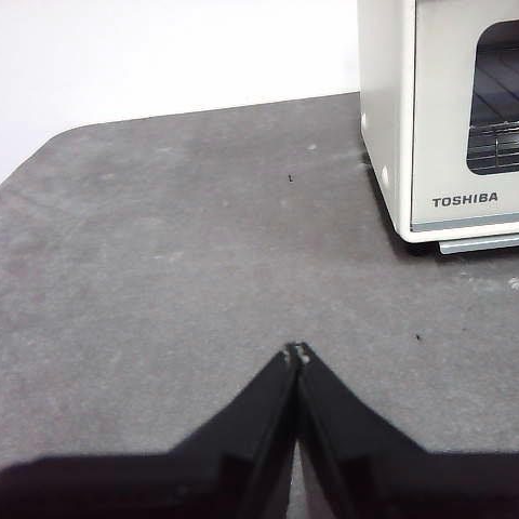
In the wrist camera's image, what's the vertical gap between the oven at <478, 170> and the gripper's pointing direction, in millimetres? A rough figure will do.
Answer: up by 16
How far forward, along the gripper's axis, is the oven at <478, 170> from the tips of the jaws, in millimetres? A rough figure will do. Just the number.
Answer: 204
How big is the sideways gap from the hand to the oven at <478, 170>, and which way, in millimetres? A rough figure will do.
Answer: right by 113
